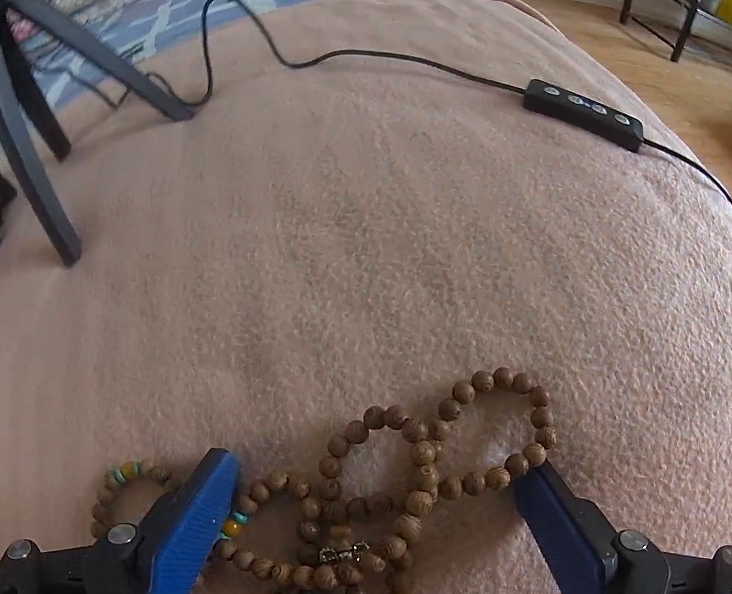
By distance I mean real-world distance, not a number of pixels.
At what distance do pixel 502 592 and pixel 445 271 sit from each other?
104 mm

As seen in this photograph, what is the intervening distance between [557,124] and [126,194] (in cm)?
22.9

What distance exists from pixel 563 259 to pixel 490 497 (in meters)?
0.088

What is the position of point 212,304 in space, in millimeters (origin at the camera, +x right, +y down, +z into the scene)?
(-56, 2, 138)

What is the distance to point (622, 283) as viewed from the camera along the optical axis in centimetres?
12.7

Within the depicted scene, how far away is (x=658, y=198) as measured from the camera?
5.84 inches

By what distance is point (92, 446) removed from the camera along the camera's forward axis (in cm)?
11.4

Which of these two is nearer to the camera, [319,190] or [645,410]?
[645,410]

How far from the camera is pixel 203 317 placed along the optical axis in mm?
136

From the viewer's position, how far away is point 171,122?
0.703 feet

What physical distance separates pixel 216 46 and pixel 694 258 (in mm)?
351

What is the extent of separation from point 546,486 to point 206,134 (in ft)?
0.738

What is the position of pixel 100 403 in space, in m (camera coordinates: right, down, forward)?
(-0.100, 0.037, 0.122)

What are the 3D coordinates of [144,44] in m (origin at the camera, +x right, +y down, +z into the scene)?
(-0.263, -0.315, 0.355)

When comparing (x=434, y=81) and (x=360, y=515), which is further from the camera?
(x=434, y=81)

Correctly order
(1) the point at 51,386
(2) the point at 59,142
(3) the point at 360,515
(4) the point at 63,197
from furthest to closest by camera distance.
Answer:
(2) the point at 59,142 > (4) the point at 63,197 > (1) the point at 51,386 > (3) the point at 360,515

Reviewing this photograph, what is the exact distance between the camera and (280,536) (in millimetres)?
94

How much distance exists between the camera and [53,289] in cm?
15.7

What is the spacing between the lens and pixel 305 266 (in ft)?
0.468

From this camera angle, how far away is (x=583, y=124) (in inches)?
6.89

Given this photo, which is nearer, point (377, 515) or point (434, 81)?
point (377, 515)

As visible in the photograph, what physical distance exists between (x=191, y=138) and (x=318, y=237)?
0.118m

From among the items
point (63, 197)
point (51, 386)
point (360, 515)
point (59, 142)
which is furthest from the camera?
point (59, 142)
